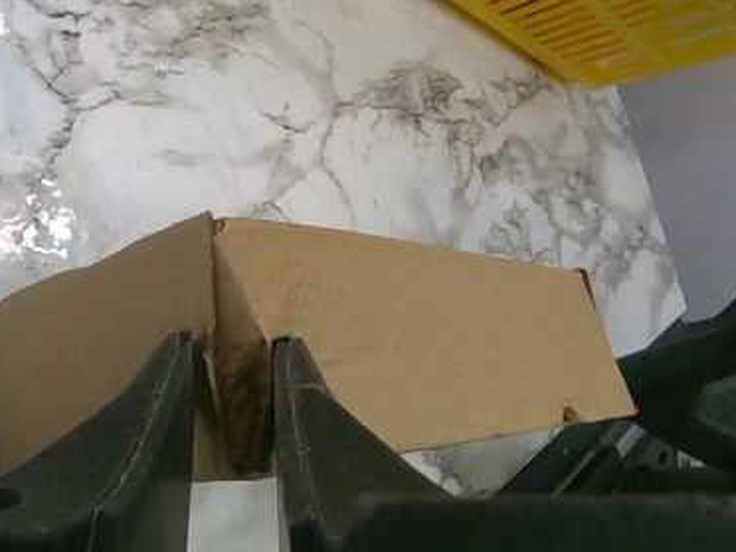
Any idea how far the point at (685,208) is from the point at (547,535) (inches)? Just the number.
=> 30.0
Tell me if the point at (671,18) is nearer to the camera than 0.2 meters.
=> no
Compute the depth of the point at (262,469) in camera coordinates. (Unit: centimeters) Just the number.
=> 14.4
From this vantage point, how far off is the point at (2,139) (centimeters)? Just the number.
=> 21.3
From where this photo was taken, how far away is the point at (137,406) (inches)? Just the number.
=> 4.1
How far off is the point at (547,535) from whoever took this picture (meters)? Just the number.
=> 0.033
